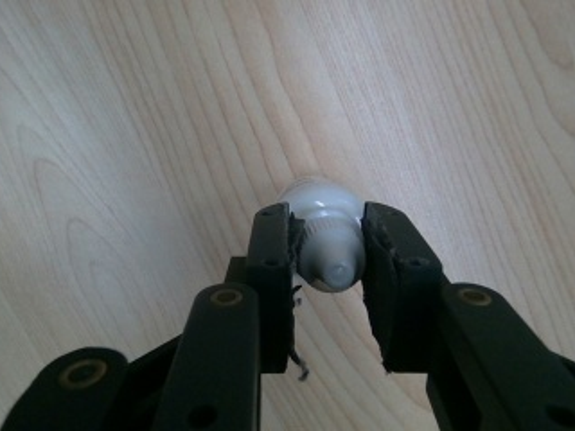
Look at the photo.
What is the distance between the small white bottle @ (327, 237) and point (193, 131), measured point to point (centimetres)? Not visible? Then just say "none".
about 9.5 cm

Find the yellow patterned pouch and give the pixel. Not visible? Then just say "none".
none

